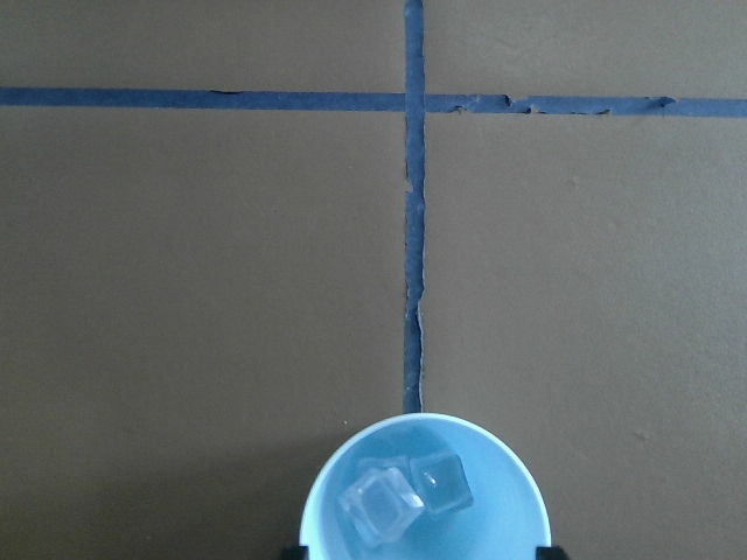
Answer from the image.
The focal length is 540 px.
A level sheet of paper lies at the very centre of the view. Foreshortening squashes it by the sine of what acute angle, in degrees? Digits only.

82

